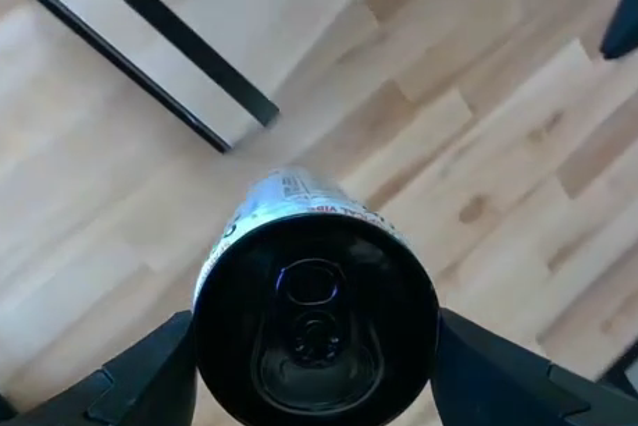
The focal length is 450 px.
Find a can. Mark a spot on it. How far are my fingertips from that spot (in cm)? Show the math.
Where the fingertips would meet: pixel (313, 334), depth ≈ 11.0 cm
Can: pixel (316, 320), depth ≈ 10.0 cm
Forward = object depth - fingertip depth = 10.0 - 11.0 = -1.0 cm
Right of the fingertips ≈ 0.0 cm
Down from the fingertips ≈ -0.5 cm
Total distance = √(forward² + right² + down²) = √((-1.0)² + 0.0² + (-0.5)²) = 1.1 cm
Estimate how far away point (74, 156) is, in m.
0.36
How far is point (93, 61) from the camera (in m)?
0.35
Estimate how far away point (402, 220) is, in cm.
42.9
